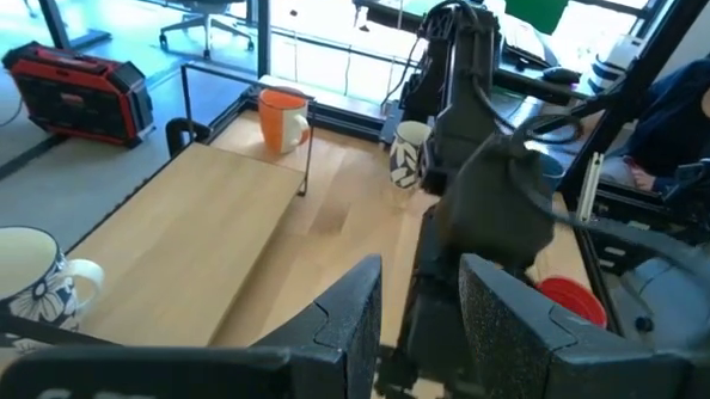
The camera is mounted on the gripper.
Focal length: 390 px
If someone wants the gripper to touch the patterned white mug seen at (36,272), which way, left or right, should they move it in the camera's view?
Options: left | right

left

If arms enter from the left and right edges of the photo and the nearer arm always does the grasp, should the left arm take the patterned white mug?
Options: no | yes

yes

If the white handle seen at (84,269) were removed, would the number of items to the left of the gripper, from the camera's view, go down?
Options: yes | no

yes

